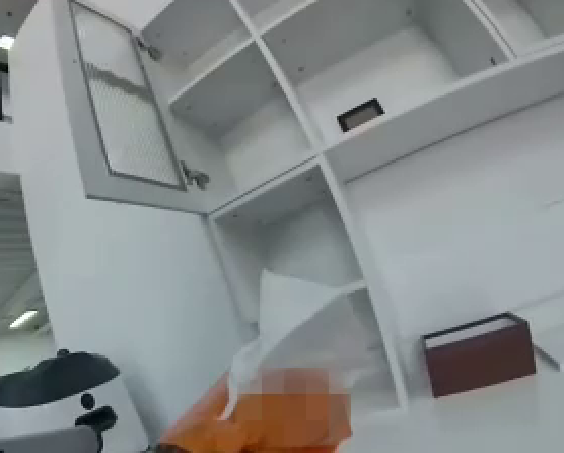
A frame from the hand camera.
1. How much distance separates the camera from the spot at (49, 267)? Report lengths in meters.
1.339 meters
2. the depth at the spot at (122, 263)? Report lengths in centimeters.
111.0 centimeters
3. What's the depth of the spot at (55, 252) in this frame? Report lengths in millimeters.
1317 millimeters
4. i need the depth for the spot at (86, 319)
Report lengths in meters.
1.185 meters
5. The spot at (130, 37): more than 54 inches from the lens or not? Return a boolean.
false
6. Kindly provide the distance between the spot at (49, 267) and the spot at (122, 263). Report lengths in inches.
25.7 inches
